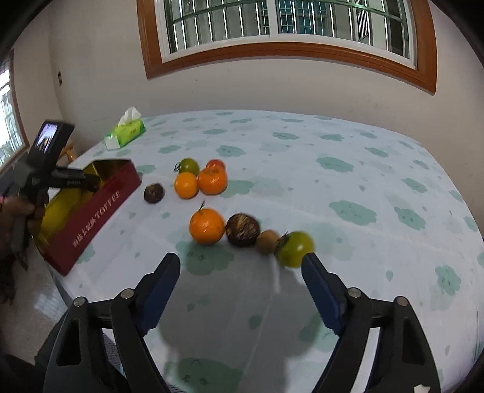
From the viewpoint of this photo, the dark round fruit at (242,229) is 19.0 centimetres away.
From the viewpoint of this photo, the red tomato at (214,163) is 28.6 centimetres away.
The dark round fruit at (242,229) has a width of 3.5 centimetres.
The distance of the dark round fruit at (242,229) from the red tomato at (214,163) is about 14.0 centimetres.
